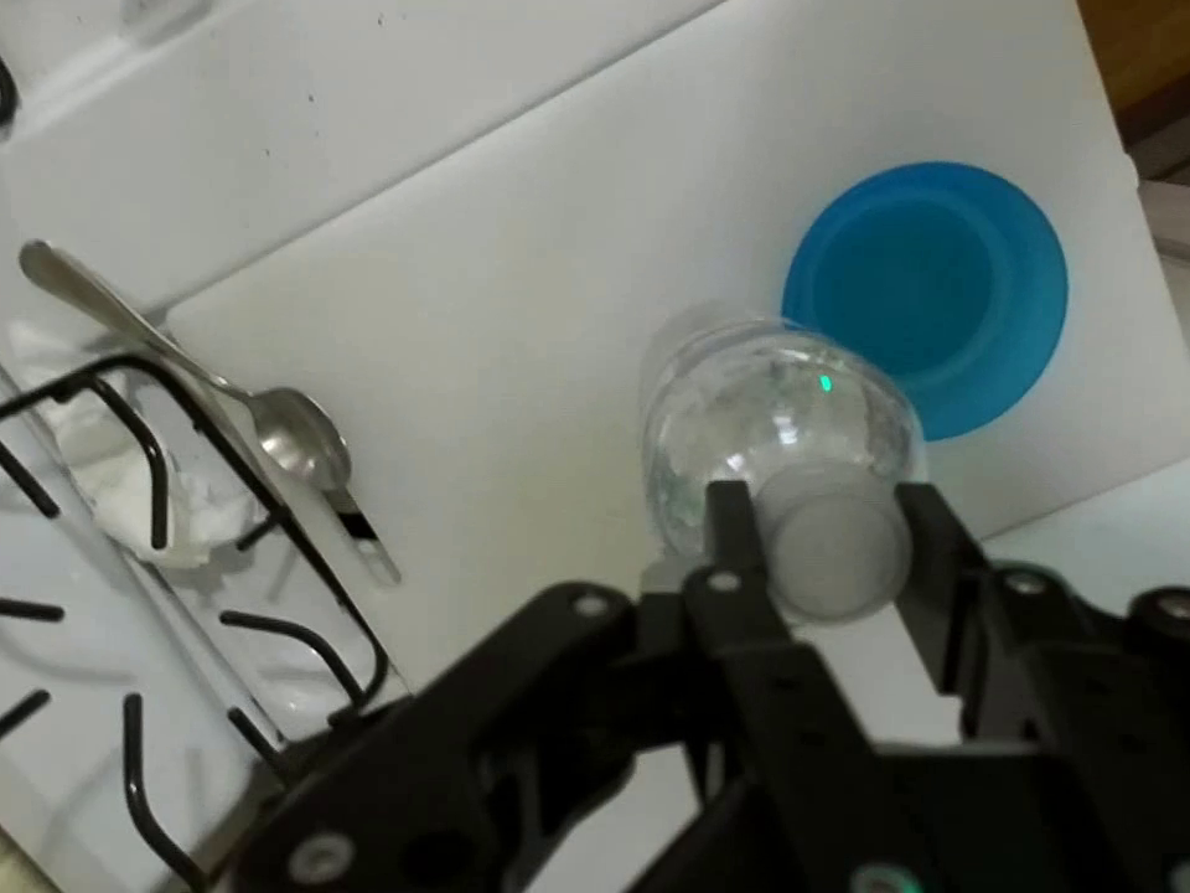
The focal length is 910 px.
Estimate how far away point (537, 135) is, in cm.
41.6
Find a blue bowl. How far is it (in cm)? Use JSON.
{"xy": [929, 280], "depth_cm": 43.1}
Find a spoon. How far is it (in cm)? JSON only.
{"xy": [295, 432], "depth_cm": 44.7}
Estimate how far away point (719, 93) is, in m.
0.41
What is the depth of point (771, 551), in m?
0.16
